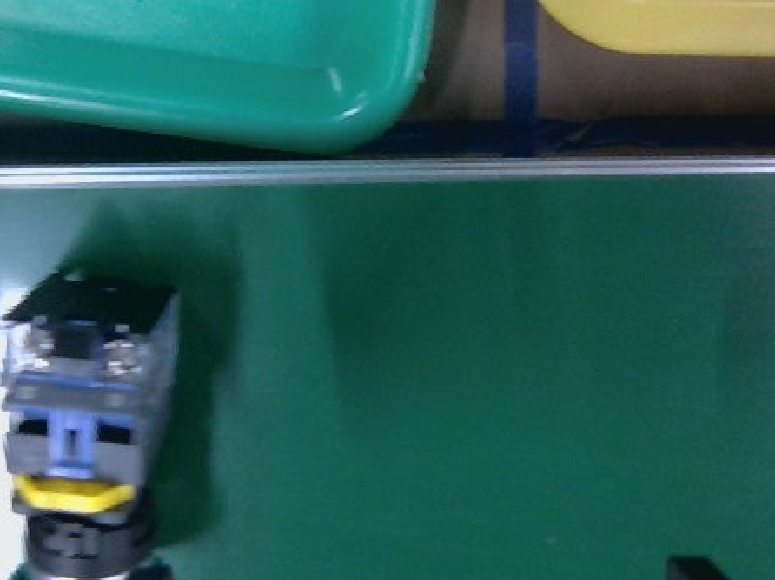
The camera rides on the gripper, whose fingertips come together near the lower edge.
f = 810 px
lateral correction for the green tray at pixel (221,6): Left.
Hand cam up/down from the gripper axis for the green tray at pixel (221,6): Up.
